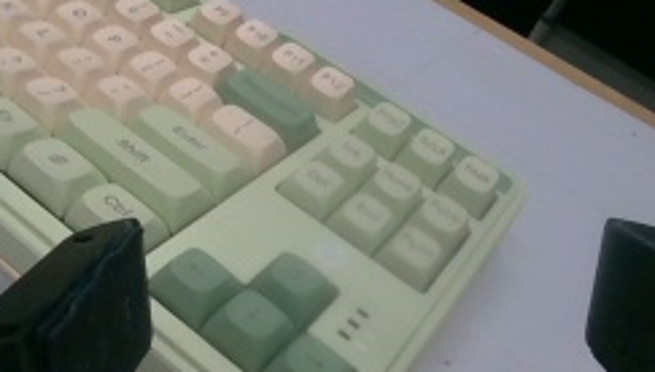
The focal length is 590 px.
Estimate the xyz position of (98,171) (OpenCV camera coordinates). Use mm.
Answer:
(-65, -4, 166)

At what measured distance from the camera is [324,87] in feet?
0.738

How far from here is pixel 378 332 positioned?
160mm

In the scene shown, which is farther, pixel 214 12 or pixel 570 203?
pixel 570 203

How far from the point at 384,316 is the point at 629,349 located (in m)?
0.085

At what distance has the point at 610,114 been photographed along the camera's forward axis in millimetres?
406

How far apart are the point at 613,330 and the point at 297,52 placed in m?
0.172

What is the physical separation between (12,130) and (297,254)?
0.289 feet

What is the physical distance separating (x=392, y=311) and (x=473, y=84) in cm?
23.3

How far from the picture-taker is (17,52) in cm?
19.3

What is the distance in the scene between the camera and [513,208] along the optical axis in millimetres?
222

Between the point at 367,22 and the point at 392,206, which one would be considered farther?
the point at 367,22

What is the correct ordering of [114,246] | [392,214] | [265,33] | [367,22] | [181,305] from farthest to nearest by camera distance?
1. [367,22]
2. [265,33]
3. [392,214]
4. [181,305]
5. [114,246]

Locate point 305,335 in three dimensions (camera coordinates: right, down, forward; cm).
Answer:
(-0.6, 3.9, 14.9)

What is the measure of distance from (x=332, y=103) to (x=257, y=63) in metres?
0.035

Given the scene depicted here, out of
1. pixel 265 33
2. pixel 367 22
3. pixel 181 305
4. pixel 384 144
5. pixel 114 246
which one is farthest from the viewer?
pixel 367 22

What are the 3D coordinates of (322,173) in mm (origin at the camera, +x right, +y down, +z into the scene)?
(-2, -4, 193)

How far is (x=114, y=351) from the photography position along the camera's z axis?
8.1 cm

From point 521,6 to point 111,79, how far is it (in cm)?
164.7

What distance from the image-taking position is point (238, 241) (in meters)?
0.170

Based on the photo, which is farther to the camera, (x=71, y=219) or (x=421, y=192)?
(x=421, y=192)

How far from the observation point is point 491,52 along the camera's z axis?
418 millimetres

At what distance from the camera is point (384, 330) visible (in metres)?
0.162
